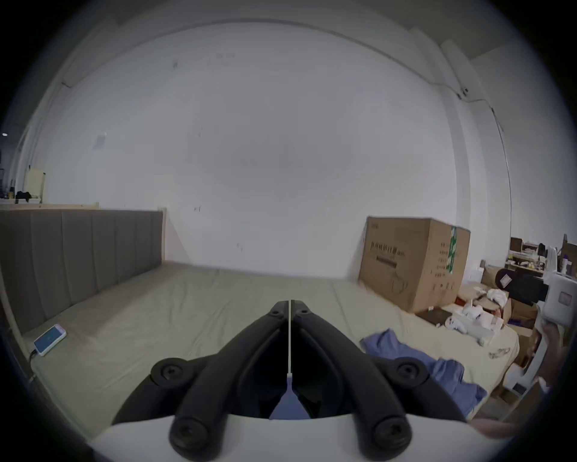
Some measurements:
Camera-to-spot at pixel (226, 332) range? Reply in plain English.
Along the camera's viewing axis, the spot at pixel (226, 332) is 47.1 cm out.

How far apart, point to point, are the spot at pixel (306, 145) and the spot at pixel (283, 160)? Reply in plain English.
A string stretched from the spot at pixel (306, 145) to the spot at pixel (283, 160) would measure 21.1 cm.

depth of the spot at pixel (340, 113)
Reply in plain English.
The distance between the lens and the spot at pixel (340, 113) is 115.0 cm.

Camera distance of the spot at pixel (230, 137)? Reply in plain English.
The estimated depth of the spot at pixel (230, 137) from the camera is 106.0 cm.

